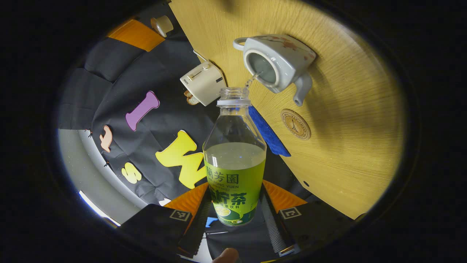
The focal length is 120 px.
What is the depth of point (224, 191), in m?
0.09
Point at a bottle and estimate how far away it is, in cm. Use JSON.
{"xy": [234, 146], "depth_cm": 8.5}
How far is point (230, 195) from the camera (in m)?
0.09
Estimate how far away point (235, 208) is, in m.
0.09
